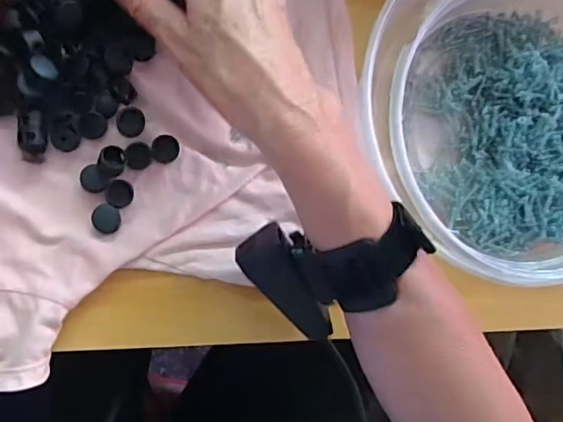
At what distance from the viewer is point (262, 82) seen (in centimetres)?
25.5

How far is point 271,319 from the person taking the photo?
335 millimetres

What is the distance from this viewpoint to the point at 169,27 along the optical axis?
27.1 cm

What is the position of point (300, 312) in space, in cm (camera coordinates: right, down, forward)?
(1.0, 6.0, 32.3)

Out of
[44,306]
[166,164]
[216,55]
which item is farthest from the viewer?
[166,164]

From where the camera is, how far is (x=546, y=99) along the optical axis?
1.310 feet

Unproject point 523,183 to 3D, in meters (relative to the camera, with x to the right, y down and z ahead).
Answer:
(0.162, -0.019, 0.397)

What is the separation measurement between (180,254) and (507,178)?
229mm

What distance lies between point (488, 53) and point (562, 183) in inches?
4.03

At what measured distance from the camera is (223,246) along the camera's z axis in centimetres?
34.0

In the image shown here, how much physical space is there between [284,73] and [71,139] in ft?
0.446

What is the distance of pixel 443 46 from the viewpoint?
399mm

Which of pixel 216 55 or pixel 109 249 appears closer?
pixel 216 55

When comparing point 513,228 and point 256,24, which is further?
point 513,228

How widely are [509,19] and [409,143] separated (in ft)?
0.384

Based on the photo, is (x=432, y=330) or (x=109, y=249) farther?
(x=109, y=249)

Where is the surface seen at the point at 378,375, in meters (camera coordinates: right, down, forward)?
(0.051, 0.090, 0.307)

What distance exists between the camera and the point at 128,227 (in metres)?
0.322

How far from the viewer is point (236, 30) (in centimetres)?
25.7

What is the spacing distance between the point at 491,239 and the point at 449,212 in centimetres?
3.5

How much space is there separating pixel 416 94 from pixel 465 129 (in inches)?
1.65

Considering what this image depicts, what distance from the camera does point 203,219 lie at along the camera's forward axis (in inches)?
13.28

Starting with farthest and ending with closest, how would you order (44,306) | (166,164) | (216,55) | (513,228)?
(513,228)
(166,164)
(44,306)
(216,55)
